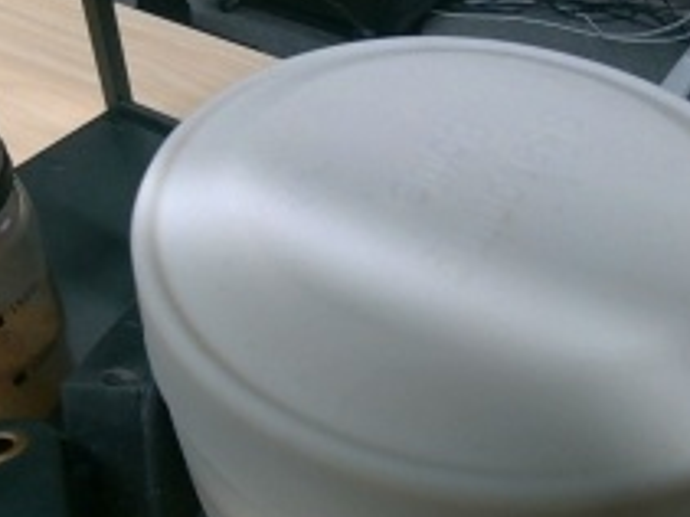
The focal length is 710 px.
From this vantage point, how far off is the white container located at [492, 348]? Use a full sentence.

The distance from the camera to the white container located at [492, 348] is 2.2 inches.

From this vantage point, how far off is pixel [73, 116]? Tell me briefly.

The distance from the camera to pixel [73, 116] is 14.6 inches.

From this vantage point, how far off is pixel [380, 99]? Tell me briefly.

The distance from the camera to pixel [380, 99] is 3.1 inches.

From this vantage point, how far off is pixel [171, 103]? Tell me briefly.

The distance from the camera to pixel [171, 103] is 15.2 inches.

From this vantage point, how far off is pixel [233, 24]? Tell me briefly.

The distance from the camera to pixel [233, 24] is 79.0 inches.

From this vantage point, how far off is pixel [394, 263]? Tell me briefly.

The distance from the camera to pixel [394, 263] is 2.4 inches.

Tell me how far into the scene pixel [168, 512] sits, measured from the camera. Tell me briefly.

The picture puts pixel [168, 512] at a depth of 2.9 inches.

